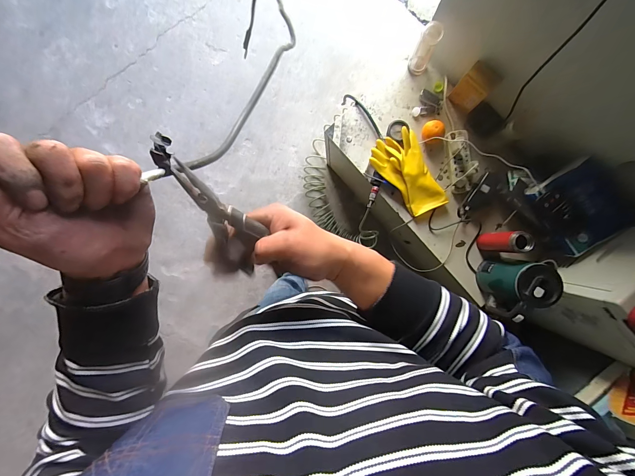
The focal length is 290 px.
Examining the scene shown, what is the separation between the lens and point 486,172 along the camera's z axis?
2.616ft

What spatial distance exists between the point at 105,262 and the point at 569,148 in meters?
0.920

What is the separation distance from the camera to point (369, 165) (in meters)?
0.894

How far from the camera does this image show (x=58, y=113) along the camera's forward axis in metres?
1.225

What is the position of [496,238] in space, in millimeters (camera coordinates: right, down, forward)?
(463, 1, 748)

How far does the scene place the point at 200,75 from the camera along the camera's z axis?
1248 mm

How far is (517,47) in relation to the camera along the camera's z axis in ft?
2.202

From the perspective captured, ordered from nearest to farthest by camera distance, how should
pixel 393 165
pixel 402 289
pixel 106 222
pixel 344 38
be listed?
pixel 106 222 < pixel 402 289 < pixel 393 165 < pixel 344 38

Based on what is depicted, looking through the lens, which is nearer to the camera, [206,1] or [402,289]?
[402,289]

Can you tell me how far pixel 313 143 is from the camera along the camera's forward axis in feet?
4.001

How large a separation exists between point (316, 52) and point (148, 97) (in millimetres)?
744

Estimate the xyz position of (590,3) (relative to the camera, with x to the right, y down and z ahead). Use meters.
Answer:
(0.484, -0.416, 0.513)

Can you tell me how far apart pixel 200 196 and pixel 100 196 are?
0.251ft

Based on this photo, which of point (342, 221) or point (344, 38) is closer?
point (342, 221)

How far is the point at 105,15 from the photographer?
4.020ft

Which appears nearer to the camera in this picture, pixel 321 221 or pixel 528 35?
pixel 528 35

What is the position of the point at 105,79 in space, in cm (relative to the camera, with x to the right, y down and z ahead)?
(-90.4, -67.8, 123.4)

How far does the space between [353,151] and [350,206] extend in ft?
1.059

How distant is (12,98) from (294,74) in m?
1.182

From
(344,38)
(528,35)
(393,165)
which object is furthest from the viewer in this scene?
(344,38)

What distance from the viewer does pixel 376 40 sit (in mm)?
1421

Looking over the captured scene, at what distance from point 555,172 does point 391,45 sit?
1091 mm

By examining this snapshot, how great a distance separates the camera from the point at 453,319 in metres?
0.325
